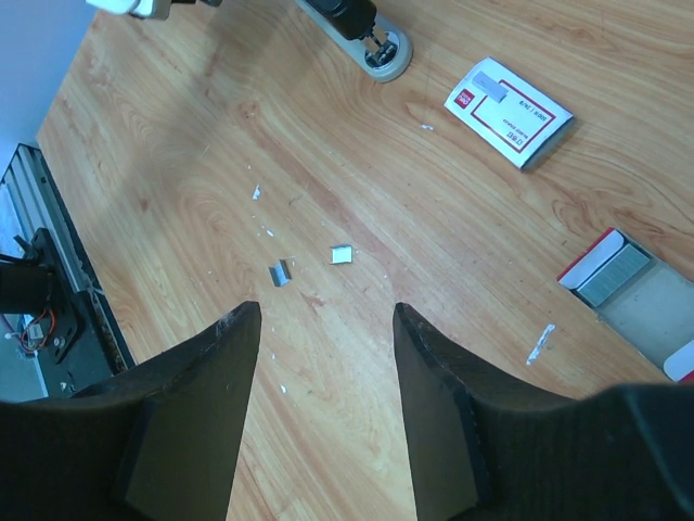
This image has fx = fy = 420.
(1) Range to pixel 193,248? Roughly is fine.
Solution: 0.41 meters
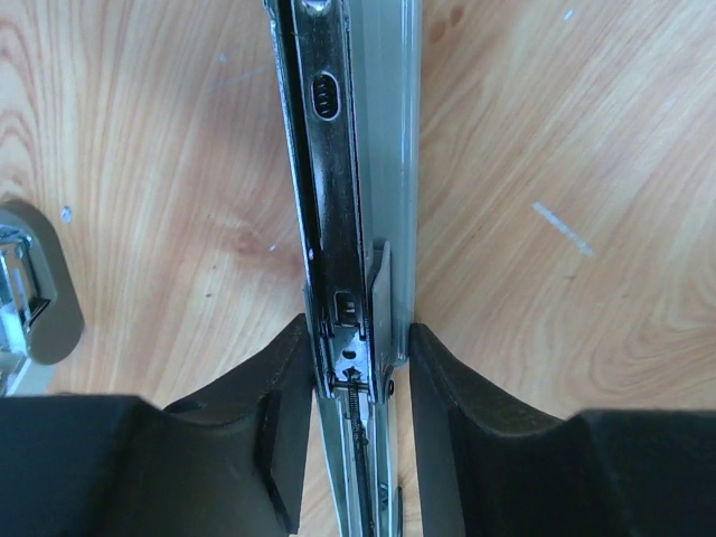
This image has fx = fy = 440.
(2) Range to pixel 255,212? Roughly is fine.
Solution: 0.14 meters
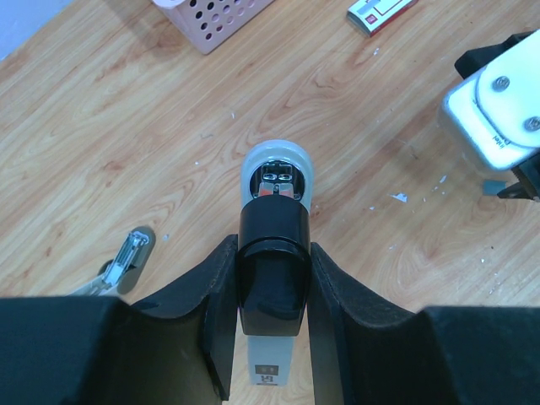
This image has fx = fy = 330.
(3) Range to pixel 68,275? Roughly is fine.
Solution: 0.34 meters
